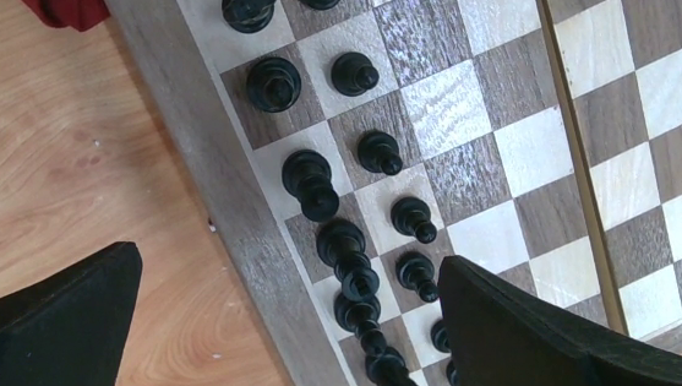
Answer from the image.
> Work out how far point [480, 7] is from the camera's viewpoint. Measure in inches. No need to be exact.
8
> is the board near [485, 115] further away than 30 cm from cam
No
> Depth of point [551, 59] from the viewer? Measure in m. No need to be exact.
0.21
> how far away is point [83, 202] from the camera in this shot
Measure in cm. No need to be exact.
21
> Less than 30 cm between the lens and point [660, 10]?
Yes
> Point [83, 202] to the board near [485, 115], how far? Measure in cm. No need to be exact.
17
